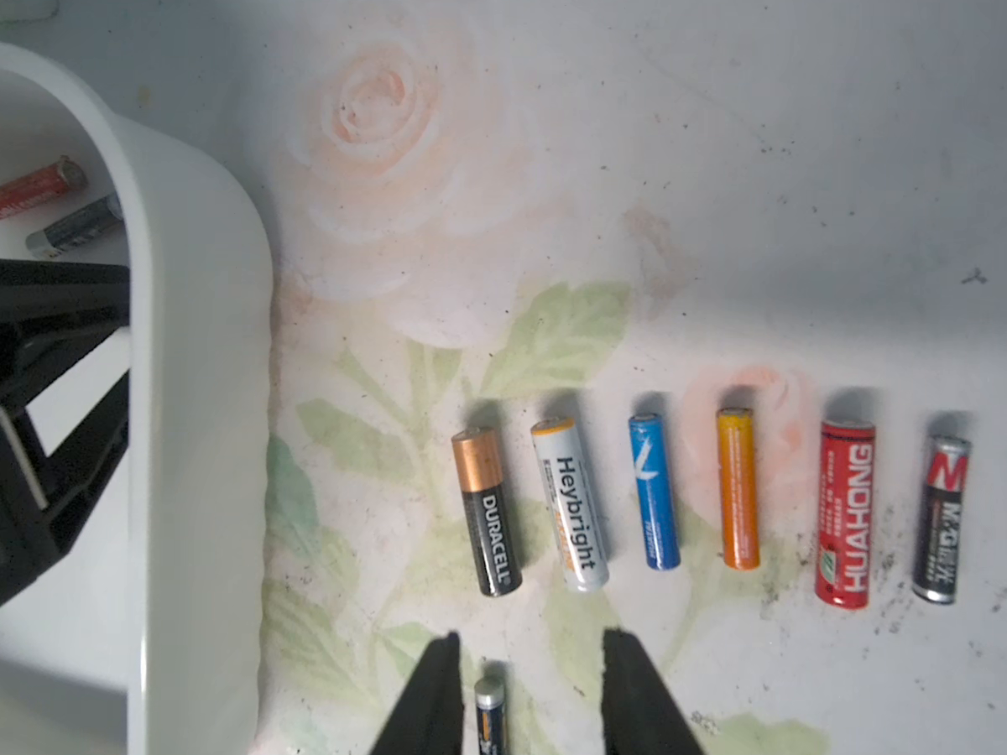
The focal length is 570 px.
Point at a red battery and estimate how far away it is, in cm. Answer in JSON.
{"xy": [49, 183], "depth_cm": 19.9}
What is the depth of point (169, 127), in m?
0.201
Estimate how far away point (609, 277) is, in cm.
17.4
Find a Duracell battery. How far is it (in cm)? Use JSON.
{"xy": [479, 466], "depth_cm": 17.4}
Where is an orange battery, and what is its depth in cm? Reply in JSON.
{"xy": [737, 434], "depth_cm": 16.1}
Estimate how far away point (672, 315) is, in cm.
17.1
